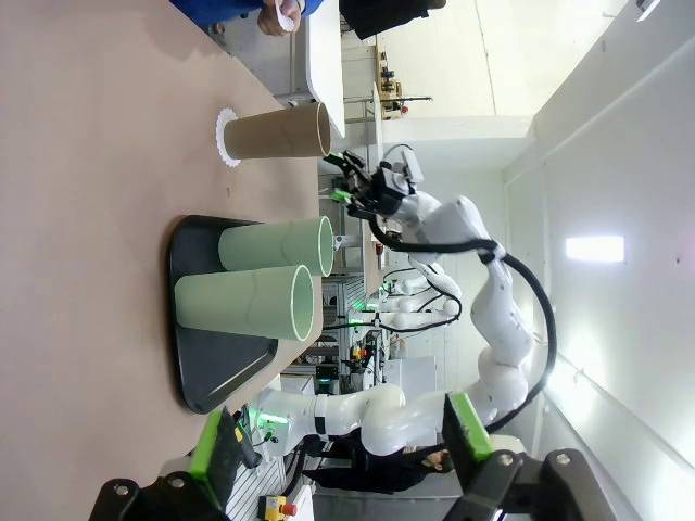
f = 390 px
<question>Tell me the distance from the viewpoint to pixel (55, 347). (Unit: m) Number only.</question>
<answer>0.265</answer>
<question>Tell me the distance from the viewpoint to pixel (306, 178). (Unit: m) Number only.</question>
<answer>1.037</answer>
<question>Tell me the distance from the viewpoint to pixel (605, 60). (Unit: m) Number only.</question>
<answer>2.371</answer>
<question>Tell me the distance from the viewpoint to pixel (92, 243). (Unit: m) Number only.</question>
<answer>0.318</answer>
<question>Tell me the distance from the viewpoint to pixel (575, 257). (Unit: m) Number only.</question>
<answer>3.211</answer>
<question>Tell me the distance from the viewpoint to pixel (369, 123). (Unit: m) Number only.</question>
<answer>3.929</answer>
